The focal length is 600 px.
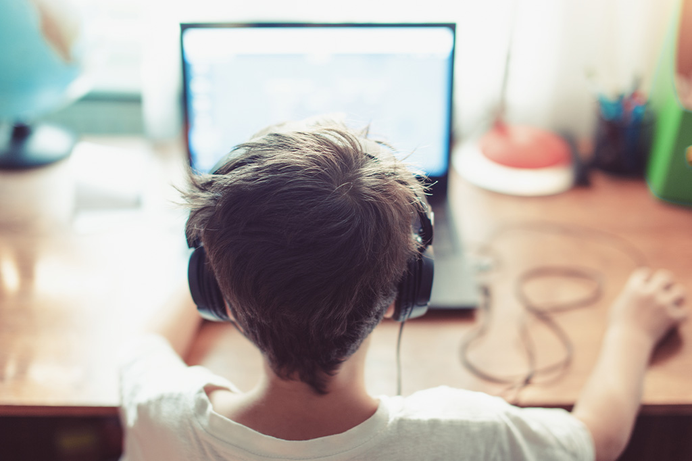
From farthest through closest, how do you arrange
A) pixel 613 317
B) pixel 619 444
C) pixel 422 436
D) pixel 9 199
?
pixel 9 199
pixel 613 317
pixel 619 444
pixel 422 436

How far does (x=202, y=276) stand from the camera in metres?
0.67

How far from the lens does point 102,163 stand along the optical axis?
4.10ft

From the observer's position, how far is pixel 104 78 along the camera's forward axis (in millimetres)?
1447

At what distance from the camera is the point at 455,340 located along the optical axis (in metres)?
0.88

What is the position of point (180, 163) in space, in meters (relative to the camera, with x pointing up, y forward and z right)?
(0.14, 1.25, -0.34)

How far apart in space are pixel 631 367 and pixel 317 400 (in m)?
0.43

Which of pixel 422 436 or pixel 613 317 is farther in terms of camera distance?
pixel 613 317

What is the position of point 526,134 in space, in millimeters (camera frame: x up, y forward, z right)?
(201, 1259, 377)

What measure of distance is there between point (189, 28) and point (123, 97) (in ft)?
1.80

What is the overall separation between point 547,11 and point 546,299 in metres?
0.62

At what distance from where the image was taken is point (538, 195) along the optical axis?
1.19m

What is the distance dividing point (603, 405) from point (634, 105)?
0.70 meters

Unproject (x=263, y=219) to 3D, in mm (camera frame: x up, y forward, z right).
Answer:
(10, 533, -73)

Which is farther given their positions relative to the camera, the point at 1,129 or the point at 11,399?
the point at 1,129

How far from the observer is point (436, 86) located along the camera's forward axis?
40.6 inches

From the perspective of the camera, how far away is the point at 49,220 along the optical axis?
1.11 meters

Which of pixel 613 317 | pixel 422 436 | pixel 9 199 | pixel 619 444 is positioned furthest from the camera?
pixel 9 199

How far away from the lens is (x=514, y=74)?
1.29 metres

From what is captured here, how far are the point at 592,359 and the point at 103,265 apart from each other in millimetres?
772

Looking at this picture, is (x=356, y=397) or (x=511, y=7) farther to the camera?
(x=511, y=7)

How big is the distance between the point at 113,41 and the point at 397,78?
80cm

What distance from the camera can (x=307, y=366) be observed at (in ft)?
2.02
